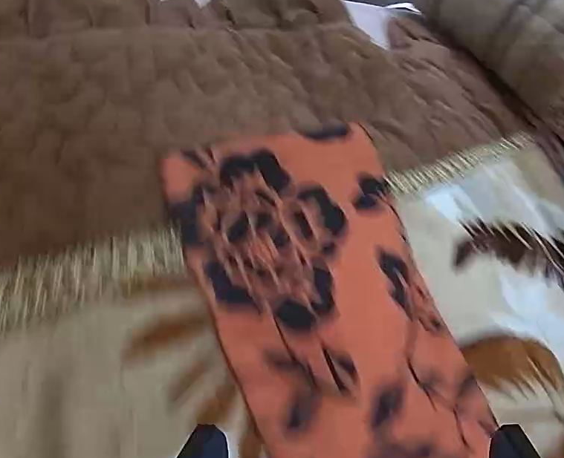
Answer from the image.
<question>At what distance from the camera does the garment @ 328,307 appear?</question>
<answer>163 millimetres</answer>
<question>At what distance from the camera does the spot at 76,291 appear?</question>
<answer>111 millimetres</answer>
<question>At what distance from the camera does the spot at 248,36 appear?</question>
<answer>197 millimetres</answer>
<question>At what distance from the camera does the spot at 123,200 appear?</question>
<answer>131 millimetres</answer>
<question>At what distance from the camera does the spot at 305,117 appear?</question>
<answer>198 millimetres</answer>
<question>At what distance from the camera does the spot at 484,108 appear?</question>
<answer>310 millimetres</answer>
